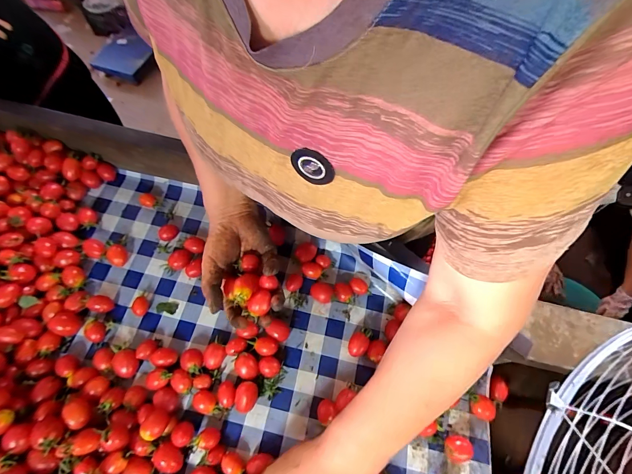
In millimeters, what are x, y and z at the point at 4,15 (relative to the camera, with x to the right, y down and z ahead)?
(-646, -460, 674)

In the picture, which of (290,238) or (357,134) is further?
(290,238)

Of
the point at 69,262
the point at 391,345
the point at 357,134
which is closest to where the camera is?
the point at 357,134

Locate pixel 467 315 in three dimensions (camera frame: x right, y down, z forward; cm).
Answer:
(12.0, 6.3, 25.9)

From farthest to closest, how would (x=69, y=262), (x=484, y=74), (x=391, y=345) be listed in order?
(x=69, y=262)
(x=391, y=345)
(x=484, y=74)

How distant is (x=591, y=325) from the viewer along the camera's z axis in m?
0.48

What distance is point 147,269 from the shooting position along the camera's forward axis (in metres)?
0.47

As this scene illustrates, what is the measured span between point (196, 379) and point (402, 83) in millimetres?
386

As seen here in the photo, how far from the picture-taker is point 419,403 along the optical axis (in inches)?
10.69

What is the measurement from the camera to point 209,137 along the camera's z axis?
291 mm

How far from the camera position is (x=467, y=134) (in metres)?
0.17

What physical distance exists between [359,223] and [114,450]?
350 mm

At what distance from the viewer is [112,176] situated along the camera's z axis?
51.6 cm

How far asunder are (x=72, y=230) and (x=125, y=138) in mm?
153

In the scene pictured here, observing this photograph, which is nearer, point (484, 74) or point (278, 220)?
point (484, 74)

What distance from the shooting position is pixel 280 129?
24.4 centimetres

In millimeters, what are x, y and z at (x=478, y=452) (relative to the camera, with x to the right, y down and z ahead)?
(193, 256, 387)

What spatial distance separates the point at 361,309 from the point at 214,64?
34.5cm

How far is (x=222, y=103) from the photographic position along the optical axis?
0.854 ft

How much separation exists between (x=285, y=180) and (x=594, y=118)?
0.647 ft

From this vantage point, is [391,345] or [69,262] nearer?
[391,345]

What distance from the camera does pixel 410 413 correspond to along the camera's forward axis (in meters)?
0.28

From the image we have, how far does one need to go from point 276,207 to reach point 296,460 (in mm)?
246
